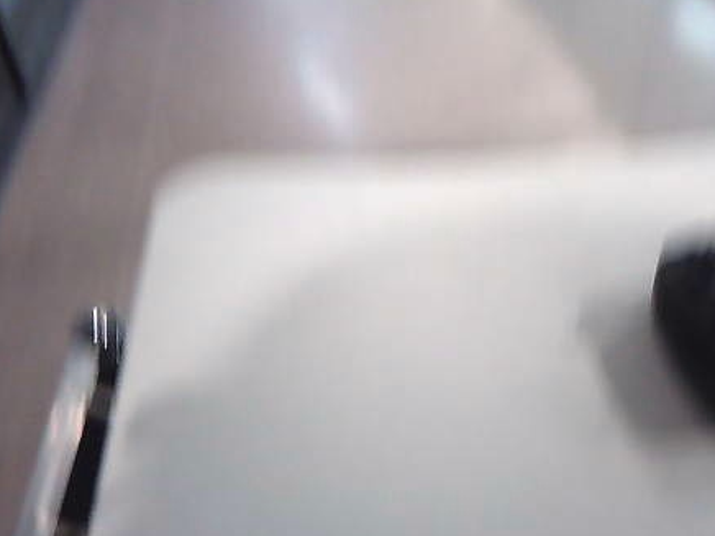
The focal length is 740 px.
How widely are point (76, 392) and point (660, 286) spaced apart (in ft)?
1.67

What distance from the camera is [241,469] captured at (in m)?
0.36

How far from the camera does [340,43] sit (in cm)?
249.5

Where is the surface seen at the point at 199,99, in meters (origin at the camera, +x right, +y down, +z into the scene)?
(-0.458, -0.492, 2.245)

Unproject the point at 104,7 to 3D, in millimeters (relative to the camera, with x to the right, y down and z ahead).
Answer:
(-912, -943, 2838)

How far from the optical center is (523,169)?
1.794 feet

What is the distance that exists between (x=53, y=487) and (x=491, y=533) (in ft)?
1.34

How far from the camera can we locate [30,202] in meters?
1.87

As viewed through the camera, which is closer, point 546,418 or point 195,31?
point 546,418

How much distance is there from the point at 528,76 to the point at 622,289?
191.8 cm

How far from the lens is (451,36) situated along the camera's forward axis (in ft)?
8.14

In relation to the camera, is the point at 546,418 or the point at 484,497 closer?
the point at 484,497

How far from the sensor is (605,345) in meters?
0.41

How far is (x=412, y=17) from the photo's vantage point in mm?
2635

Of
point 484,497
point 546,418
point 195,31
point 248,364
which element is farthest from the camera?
point 195,31

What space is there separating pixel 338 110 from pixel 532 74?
605 mm

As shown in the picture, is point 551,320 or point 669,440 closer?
point 669,440

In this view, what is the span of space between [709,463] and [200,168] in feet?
5.68

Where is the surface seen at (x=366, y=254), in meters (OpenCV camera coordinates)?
(0.006, -0.008, 0.482)

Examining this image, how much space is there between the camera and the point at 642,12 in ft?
8.37

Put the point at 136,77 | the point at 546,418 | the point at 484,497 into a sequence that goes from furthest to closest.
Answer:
the point at 136,77
the point at 546,418
the point at 484,497

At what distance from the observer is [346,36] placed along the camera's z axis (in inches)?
99.52

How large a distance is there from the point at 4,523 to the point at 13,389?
11.36 inches
